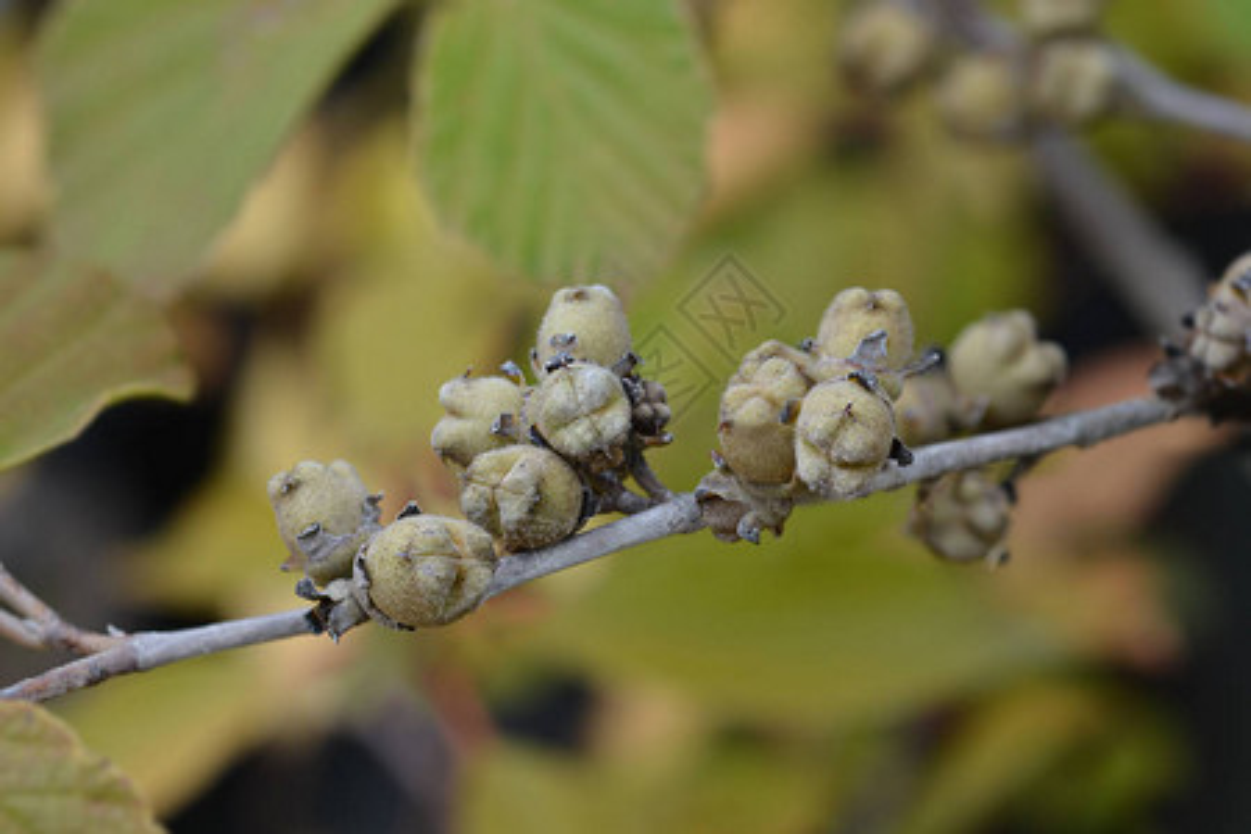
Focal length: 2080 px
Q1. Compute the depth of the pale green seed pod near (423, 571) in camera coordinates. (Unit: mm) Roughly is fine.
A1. 174 mm

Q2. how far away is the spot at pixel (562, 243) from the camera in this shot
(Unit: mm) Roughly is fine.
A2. 247 mm

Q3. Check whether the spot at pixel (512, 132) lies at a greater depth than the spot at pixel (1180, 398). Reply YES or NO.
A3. YES

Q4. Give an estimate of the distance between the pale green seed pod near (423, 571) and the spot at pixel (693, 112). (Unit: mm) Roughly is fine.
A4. 93 mm

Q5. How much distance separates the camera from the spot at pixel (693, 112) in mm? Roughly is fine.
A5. 248 mm

